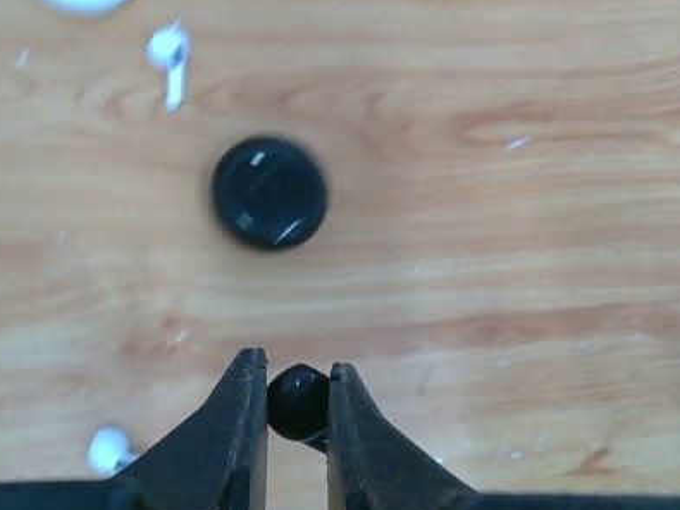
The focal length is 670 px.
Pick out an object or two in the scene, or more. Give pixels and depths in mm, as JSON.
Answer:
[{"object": "small black earbud", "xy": [298, 400], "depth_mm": 143}]

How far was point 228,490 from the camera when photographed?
0.076 m

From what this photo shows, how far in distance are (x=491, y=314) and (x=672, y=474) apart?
0.365 feet

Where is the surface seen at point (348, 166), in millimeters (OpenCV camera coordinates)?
(3, -39, 302)

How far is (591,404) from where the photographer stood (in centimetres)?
30.5

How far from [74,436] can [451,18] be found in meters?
0.252

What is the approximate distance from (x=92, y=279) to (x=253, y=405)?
179mm

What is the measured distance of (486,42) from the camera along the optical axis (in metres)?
0.330

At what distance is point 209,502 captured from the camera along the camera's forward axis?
0.070 metres

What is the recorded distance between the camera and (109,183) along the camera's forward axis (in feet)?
0.907

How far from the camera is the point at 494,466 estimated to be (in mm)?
289

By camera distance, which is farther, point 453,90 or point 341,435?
point 453,90

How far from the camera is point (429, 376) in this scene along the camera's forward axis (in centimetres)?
29.1

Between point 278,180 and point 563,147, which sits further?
point 563,147

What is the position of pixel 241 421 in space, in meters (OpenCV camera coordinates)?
(-0.015, 0.026, 0.102)

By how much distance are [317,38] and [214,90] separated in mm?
54

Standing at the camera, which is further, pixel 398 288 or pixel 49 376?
pixel 398 288

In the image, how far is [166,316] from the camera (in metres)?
0.271
